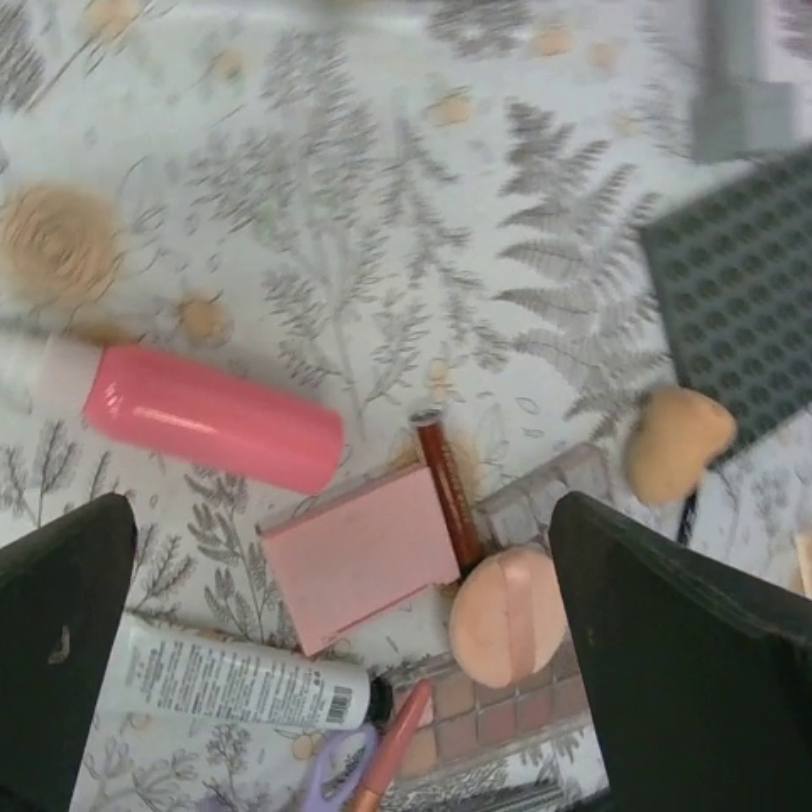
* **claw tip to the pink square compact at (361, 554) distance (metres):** 0.145
